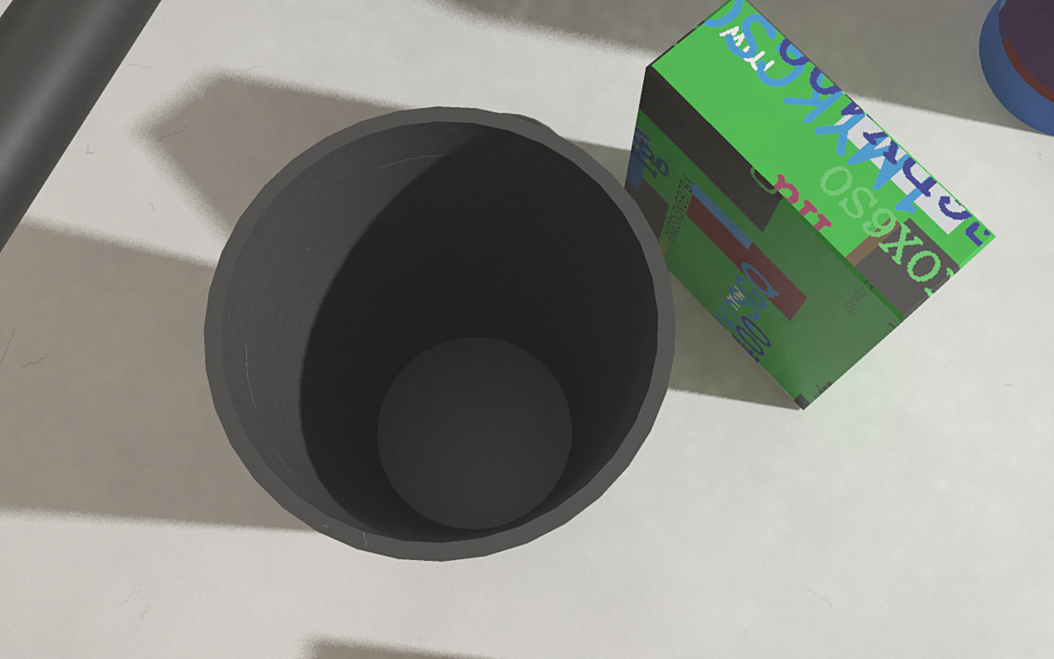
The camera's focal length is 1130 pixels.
- depth at the cup at (440, 334): 29.7 centimetres.
- pixel (427, 422) range from camera: 29.7 centimetres.
- estimated depth of the box at (787, 202): 22.3 centimetres.
- true distance the cup at (440, 334) to the box at (787, 202): 10.8 centimetres.
- camera distance difference pixel (1042, 222) vs pixel (431, 272): 5.1 centimetres.
- pixel (425, 306) camera distance: 27.8 centimetres.
